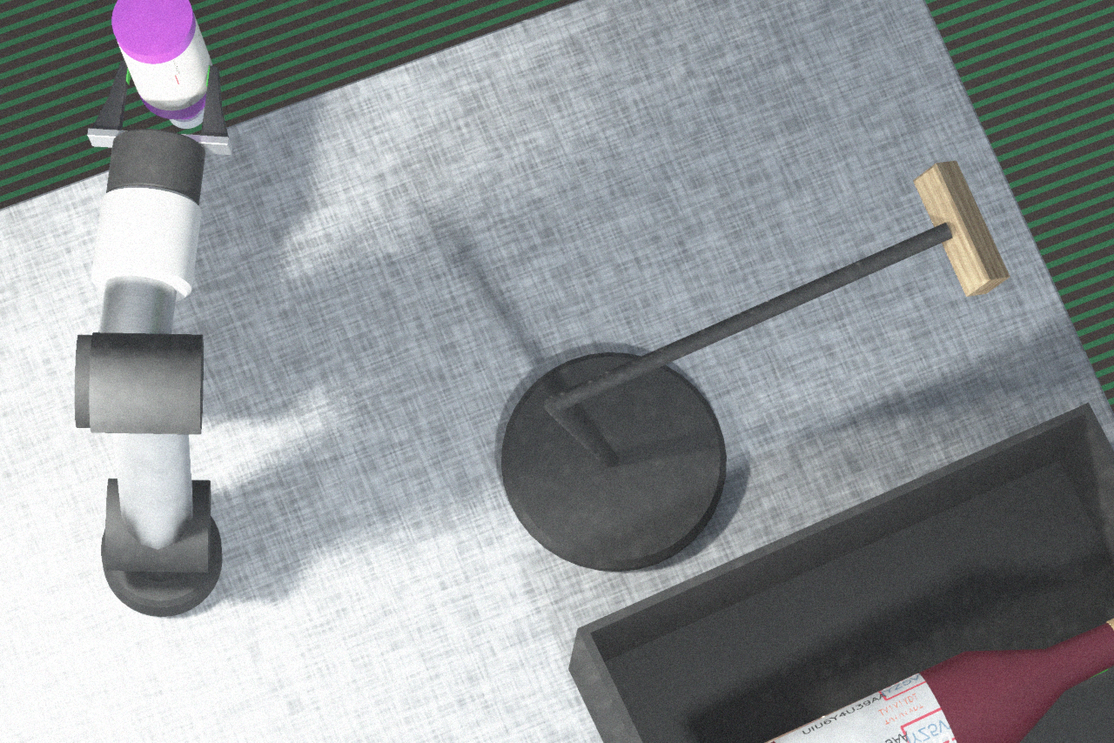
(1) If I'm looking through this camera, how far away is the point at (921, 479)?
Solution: 10.7 feet
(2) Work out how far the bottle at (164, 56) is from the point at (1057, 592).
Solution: 2.5 feet
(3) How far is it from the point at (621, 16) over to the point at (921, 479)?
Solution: 1.5 feet
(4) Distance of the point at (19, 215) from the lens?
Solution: 11.2 feet
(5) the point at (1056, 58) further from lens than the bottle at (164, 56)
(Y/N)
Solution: Y
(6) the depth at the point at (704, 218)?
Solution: 11.2 feet
